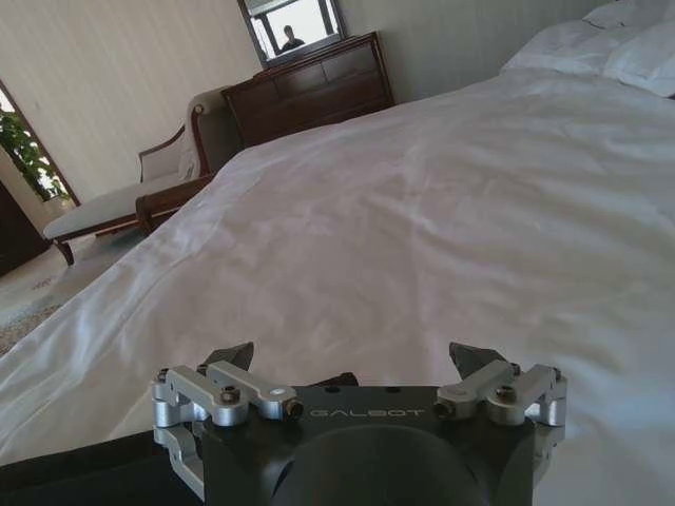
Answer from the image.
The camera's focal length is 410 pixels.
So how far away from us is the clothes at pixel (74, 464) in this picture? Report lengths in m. ~0.333 m
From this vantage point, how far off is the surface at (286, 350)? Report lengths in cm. ~41.8 cm
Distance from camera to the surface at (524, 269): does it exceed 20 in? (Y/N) N
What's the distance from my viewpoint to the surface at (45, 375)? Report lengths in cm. ~53.7 cm
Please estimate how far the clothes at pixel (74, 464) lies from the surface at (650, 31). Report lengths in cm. ~105.6 cm
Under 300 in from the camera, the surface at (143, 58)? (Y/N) Y
